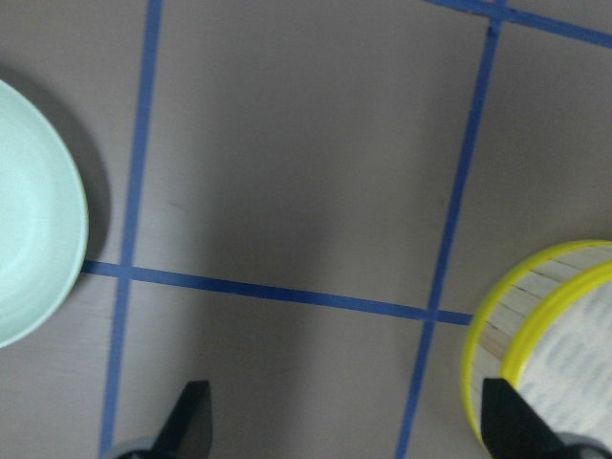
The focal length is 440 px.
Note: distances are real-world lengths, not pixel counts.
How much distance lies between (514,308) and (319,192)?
0.562ft

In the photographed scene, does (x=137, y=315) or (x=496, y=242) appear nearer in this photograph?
(x=137, y=315)

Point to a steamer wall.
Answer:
(545, 335)

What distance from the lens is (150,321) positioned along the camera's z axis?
1.113ft

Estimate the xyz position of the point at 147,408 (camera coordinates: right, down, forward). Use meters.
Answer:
(-0.129, 0.143, 0.350)

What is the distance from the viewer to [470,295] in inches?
14.35

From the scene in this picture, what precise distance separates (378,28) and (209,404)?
285 mm

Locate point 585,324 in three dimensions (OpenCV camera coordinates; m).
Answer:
(0.220, 0.077, 0.352)

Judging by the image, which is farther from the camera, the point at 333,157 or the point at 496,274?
the point at 496,274

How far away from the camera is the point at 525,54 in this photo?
0.340 meters

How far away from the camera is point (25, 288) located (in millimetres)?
317

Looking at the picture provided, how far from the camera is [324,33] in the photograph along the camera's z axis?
1.057 feet

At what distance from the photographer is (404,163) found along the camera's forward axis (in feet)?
1.124

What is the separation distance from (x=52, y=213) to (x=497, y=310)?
342 mm

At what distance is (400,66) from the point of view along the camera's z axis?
0.331m

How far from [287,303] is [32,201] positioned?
198 millimetres

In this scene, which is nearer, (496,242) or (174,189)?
(174,189)

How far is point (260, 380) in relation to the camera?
35.7 centimetres
